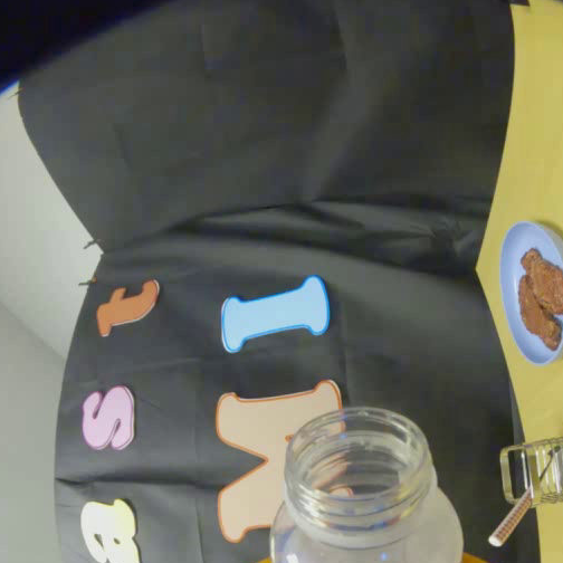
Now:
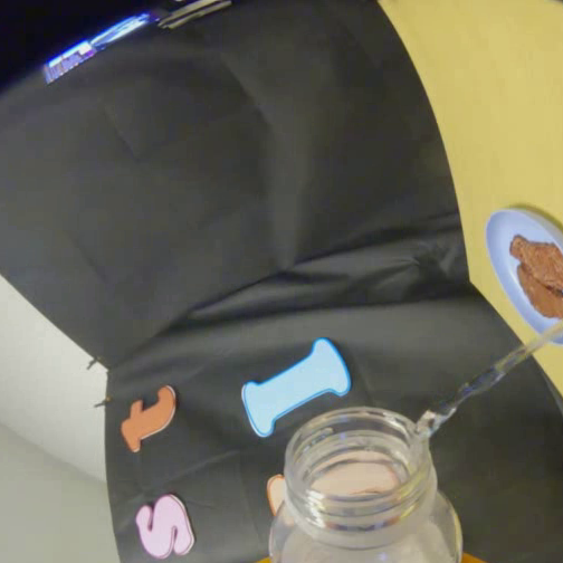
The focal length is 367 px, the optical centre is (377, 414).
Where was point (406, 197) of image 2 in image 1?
[447, 171]
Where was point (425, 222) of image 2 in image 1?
[456, 200]
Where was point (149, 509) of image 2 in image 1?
[99, 397]
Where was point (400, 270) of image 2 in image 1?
[413, 237]
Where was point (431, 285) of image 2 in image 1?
[437, 260]
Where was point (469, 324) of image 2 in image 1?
[457, 308]
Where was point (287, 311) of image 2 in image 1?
[292, 241]
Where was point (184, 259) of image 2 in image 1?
[214, 170]
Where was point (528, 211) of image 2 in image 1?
[554, 233]
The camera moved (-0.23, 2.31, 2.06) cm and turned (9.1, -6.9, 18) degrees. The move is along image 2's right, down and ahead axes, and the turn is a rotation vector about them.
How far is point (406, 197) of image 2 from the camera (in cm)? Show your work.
Match in image 1: (447, 171)
Lens distortion: too large to triangulate
Estimated depth ≈ 79.1 cm
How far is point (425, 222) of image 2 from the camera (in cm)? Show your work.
Match in image 1: (456, 200)
Lens distortion: too large to triangulate
Estimated depth ≈ 85.8 cm
